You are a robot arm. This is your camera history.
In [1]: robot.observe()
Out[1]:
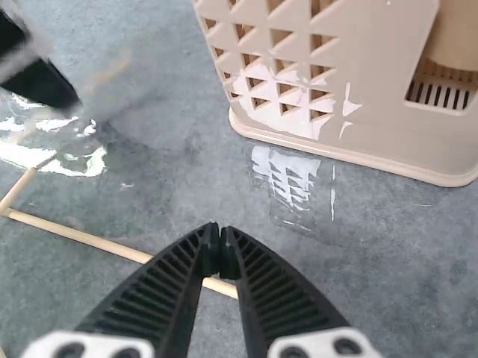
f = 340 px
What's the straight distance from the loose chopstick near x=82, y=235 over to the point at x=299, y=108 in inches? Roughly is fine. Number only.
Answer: 6
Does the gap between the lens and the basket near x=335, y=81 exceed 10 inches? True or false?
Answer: False
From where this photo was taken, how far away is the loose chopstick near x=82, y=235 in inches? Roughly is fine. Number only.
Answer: 8
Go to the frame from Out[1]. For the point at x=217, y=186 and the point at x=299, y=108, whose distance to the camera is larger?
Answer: point at x=217, y=186
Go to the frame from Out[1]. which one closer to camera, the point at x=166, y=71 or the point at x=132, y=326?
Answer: point at x=132, y=326
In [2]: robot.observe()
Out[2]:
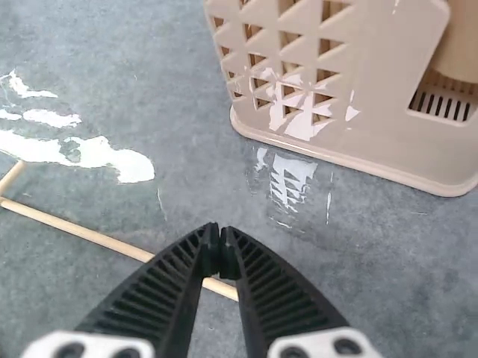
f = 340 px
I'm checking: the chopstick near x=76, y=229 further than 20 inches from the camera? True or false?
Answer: False
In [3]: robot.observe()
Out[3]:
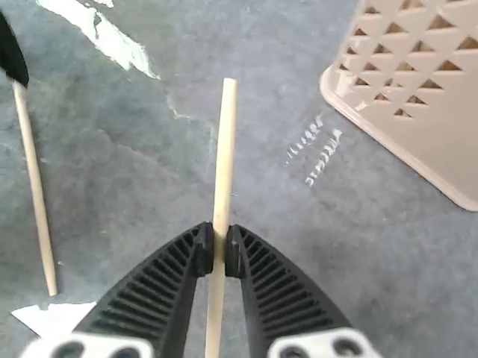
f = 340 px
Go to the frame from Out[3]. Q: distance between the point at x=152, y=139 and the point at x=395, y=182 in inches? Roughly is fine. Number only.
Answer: 7
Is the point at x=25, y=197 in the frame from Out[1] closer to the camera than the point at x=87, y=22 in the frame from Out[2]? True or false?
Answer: True
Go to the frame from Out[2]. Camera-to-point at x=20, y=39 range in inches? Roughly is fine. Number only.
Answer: 11
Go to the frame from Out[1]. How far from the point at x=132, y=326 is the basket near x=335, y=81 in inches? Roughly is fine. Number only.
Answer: 5
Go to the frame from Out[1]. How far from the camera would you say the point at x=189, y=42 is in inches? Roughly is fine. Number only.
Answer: 10
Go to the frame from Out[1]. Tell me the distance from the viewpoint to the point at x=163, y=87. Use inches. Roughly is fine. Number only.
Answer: 10
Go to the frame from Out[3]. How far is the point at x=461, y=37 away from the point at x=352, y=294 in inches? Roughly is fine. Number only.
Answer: 6
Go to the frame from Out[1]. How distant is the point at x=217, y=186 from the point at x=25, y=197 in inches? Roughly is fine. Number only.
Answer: 5
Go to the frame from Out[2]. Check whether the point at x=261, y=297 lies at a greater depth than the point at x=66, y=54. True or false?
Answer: False
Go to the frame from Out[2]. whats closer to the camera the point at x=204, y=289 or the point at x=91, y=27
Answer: point at x=204, y=289
